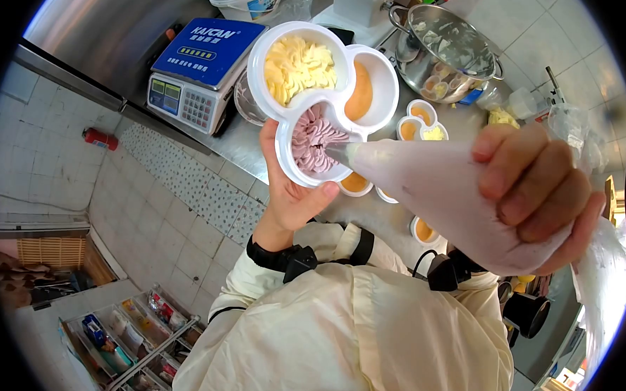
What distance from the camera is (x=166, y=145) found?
4.311ft

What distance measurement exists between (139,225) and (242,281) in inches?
61.04

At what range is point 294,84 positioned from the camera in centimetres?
15.9

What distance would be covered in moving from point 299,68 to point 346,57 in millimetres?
40

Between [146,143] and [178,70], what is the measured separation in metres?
1.301

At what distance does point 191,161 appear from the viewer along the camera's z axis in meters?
1.293

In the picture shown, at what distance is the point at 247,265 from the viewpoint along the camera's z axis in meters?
0.283

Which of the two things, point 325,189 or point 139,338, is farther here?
point 139,338

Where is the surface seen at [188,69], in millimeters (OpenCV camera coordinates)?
(-322, -326, 423)

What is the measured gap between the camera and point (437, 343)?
0.487 feet

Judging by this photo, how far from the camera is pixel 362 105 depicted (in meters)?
0.212

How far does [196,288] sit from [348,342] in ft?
4.784

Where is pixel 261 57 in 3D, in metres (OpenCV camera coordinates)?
(-0.036, -0.096, 0.126)

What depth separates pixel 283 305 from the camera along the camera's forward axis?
19.5 centimetres

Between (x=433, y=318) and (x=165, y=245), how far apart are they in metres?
1.611

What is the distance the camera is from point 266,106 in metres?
0.143

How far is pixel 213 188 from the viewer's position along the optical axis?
1.291 metres

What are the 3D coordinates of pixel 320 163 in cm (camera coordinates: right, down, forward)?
(0.7, -2.9, 19.9)

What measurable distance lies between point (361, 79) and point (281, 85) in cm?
9.4
